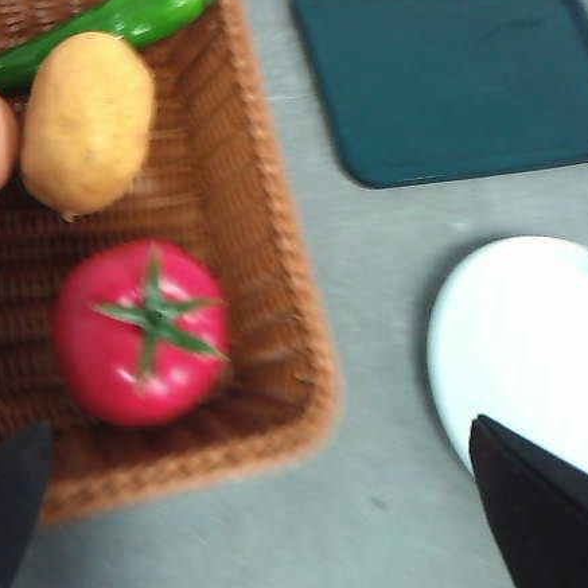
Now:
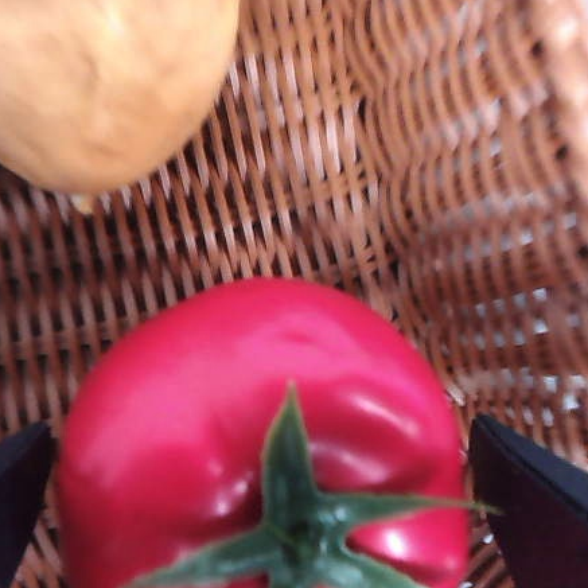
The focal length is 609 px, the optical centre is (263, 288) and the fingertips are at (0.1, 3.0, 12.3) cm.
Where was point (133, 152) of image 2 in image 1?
[98, 193]
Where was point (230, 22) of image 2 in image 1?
[140, 152]
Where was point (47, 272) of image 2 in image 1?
[39, 257]
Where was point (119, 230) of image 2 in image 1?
[78, 243]
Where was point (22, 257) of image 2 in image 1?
[27, 249]
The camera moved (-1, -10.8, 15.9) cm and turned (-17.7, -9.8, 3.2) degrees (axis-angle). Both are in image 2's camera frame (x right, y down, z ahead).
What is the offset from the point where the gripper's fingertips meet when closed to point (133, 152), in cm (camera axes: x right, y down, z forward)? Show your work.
Match in image 1: (98, 193)
Lens distortion: small
With the camera's turn undone = (98, 193) rotated by (17.7, 9.8, -3.2) degrees = (185, -2)
Shift in y = -2 - 152 = -154 px
Pixels from centre = -2 - 288 = -290 px
Depth = (focal length * move down - pixels from centre * move ahead) / shift = (609 * (-10.8) - (-290) * 15.9) / (-154) = (-6577.2 - (-4611)) / (-154) = -1966.2 / (-154) = 12.8 cm
Right of the camera = (x - centre x) * depth / focal length = (133 - 263) * 12.8 / 609 = -2.7 cm
Down from the camera = (y - centre y) * depth / focal length = (152 - 288) * 12.8 / 609 = -2.9 cm
Offset = (right, down, depth) - fingertips = (-2.7, -2.9, 12.8) - (0.1, 3.0, 12.3) = (-2.8, -5.9, 0.5) cm
Is that point where the fingertips would close? no
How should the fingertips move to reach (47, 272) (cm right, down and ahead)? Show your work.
Match in image 1: (39, 257)
Lens distortion: small
With the camera's turn undone = (39, 257) rotated by (17.7, 9.8, -3.2) degrees = (135, 75)
Shift in y = 75 - 272 = -197 px
Pixels from centre = 75 - 288 = -213 px
Depth = (focal length * move down - pixels from centre * move ahead) / shift = (609 * (-10.8) - (-213) * 15.9) / (-197) = (-6577.2 - (-3386.7)) / (-197) = -3190.5 / (-197) = 16.2 cm
Right of the camera = (x - centre x) * depth / focal length = (47 - 263) * 16.2 / 609 = -5.7 cm
Down from the camera = (y - centre y) * depth / focal length = (272 - 288) * 16.2 / 609 = -0.4 cm
Offset = (right, down, depth) - fingertips = (-5.7, -0.4, 16.2) - (0.1, 3.0, 12.3) = (-5.8, -3.4, 3.9) cm
Is that point where the fingertips would close? no
